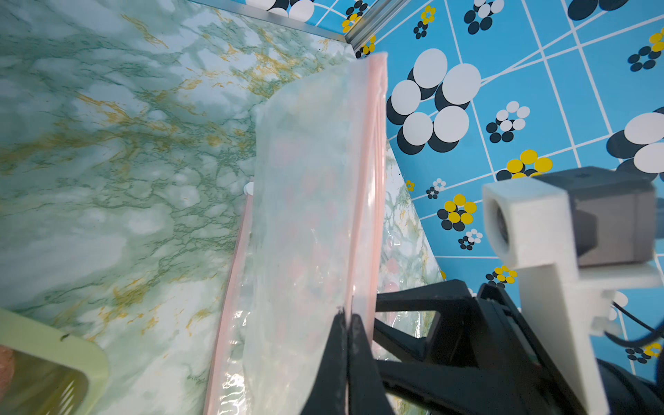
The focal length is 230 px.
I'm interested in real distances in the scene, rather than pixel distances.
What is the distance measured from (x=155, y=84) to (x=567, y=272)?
1.171 feet

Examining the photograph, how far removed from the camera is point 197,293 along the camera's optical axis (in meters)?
0.230

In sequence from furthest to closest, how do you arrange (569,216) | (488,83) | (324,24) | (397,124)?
(397,124) > (324,24) > (488,83) > (569,216)

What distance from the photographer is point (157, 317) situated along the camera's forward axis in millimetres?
205

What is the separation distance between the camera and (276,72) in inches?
15.00

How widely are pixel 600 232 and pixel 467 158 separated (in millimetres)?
528

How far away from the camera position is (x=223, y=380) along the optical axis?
0.226m

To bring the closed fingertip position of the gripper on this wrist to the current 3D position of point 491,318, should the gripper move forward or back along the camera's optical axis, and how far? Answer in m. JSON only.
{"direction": "forward", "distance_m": 0.036}

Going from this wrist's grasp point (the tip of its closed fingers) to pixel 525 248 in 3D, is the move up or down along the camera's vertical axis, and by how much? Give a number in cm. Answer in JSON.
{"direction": "up", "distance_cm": 3.1}

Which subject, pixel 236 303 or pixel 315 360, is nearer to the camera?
pixel 315 360

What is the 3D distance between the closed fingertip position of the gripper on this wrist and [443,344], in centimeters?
9.0

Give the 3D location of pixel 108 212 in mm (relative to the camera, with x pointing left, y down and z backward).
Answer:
(202, 14, -200)

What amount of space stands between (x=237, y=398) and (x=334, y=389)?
0.799ft

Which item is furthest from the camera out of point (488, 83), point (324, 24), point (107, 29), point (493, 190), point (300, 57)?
point (324, 24)

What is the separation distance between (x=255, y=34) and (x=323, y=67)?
5.80 inches

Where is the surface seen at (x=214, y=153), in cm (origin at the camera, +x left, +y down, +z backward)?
(15.2, -4.7, -27.6)

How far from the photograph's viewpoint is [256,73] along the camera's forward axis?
0.350 metres

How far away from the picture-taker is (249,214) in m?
0.286

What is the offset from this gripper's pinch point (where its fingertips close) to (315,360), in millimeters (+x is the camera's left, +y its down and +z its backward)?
(13, 21, -13)

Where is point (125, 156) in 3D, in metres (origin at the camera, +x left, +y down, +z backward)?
(0.204, -0.034, -0.217)

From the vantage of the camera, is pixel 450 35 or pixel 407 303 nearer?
pixel 407 303

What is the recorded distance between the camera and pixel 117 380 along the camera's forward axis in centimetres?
18.0

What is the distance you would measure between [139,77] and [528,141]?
636 mm

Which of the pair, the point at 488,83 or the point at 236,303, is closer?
the point at 236,303

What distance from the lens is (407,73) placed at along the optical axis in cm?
58.9

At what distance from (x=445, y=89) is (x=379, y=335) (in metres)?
0.549

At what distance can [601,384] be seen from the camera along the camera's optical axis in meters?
0.089
